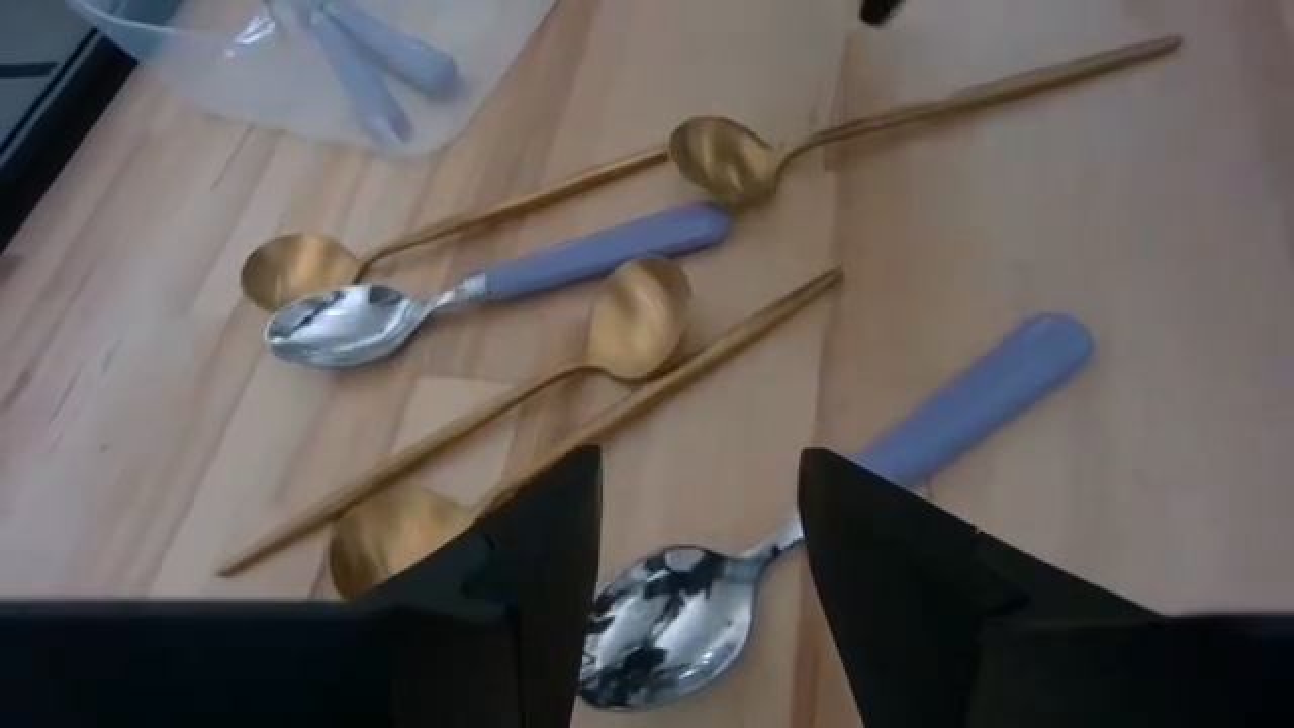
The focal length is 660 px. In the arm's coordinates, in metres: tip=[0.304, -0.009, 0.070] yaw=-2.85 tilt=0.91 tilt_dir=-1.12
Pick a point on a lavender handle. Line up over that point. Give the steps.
Lavender handle: at (979, 403)
Where the gripper would land: (746, 587)
Error right in the picture ≈ 0.068 m
Error up in the picture ≈ 0.046 m
Picture right, in the arm's axes = (cos(yaw), sin(yaw)) = (cos(-2.85), sin(-2.85)) = (-0.958, -0.287)
Picture up, in the arm's axes = (-sin(yaw), cos(yaw)) = (0.287, -0.958)
Move = error right × picture right + error up × picture up = 0.068 × (-0.958, -0.287) + 0.046 × (0.287, -0.958) = (-0.052, -0.064) m
Goal = tip + move = (0.304, -0.009) + (-0.052, -0.064) = (0.252, -0.073) m
Length of the move = √((-0.052)² + (-0.064)²) = 0.082 m
Lined up already (within 0.02 m)? 0.082 ≥ 0.02, so no
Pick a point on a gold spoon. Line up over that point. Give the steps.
Gold spoon: at (300, 265)
Where the gripper would land: (746, 587)
Error right in the picture ≈ -0.156 m
Error up in the picture ≈ 0.120 m
Picture right, in the arm's axes = (cos(yaw), sin(yaw)) = (cos(-2.85), sin(-2.85)) = (-0.958, -0.287)
Picture up, in the arm's axes = (-sin(yaw), cos(yaw)) = (0.287, -0.958)
Move = error right × picture right + error up × picture up = -0.156 × (-0.958, -0.287) + 0.120 × (0.287, -0.958) = (0.184, -0.070) m
Goal = tip + move = (0.304, -0.009) + (0.184, -0.070) = (0.488, -0.079) m
Length of the move = √(0.184² + (-0.070)²) = 0.197 m
Lined up already (within 0.02 m)? 0.197 ≥ 0.02, so no
